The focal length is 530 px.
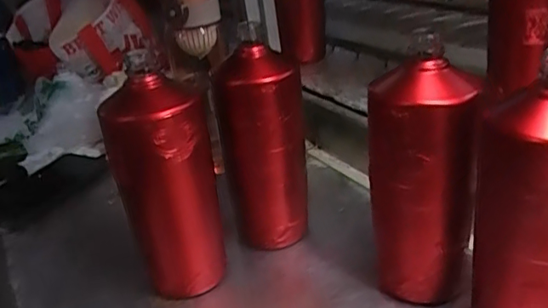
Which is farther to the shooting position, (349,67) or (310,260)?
(349,67)

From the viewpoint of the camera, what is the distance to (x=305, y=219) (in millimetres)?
546

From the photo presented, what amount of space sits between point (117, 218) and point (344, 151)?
35.6 centimetres

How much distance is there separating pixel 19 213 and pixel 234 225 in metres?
0.262

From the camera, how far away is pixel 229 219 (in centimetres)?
59.9

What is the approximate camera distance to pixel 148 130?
39.7 centimetres

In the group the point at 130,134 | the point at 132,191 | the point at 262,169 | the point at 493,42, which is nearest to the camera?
the point at 130,134

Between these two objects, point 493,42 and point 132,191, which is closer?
point 132,191

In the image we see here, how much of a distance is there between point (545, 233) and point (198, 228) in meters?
0.311

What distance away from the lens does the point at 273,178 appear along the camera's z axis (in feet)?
1.641

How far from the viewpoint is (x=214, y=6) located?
775mm

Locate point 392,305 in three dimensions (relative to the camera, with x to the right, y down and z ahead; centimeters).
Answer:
(10.1, 12.9, 45.0)

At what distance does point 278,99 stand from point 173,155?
0.354ft

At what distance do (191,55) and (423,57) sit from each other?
1.254 ft

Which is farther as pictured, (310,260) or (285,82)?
(310,260)

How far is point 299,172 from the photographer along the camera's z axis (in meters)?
0.541

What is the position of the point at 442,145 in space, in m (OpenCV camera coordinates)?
(0.124, -0.006, 0.388)

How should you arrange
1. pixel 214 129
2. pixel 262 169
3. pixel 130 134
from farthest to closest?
pixel 214 129 → pixel 262 169 → pixel 130 134

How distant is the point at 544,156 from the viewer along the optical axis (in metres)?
0.314

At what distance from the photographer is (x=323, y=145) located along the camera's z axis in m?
0.837

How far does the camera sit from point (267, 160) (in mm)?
492

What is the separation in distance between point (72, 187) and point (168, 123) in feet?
1.291

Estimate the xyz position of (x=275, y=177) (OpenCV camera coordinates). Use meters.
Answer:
(0.001, 0.022, 0.500)
